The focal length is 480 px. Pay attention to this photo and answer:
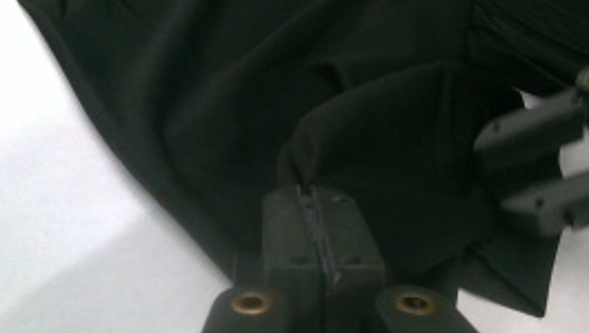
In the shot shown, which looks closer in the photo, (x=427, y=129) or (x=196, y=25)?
(x=427, y=129)

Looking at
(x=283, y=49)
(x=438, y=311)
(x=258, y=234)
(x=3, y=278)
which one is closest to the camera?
(x=438, y=311)

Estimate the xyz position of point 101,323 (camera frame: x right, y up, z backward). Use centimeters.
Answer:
(-5.5, -4.4, -13.0)

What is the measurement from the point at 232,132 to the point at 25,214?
7.5cm

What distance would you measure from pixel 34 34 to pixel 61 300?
115 mm

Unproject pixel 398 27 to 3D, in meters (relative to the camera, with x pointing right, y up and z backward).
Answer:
(0.046, 0.062, -0.223)

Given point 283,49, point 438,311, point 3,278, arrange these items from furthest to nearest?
point 283,49, point 3,278, point 438,311

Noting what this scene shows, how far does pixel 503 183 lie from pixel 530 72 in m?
0.10

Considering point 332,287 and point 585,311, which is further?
point 585,311

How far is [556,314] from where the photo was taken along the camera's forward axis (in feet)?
0.59

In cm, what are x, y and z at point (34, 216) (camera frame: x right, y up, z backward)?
(-8.1, -1.5, -14.3)

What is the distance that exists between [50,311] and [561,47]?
289 mm

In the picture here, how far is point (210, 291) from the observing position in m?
0.14

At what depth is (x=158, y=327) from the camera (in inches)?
5.28

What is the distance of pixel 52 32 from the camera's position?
18.7cm

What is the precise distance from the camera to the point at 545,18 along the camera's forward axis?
0.996ft

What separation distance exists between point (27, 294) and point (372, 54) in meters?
0.16

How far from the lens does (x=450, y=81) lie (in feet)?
0.62

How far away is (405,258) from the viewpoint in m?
0.16

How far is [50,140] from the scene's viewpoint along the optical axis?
6.35 inches

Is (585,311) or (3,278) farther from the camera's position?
(585,311)

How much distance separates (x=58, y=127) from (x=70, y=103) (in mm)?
13

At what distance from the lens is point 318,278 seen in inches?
3.24
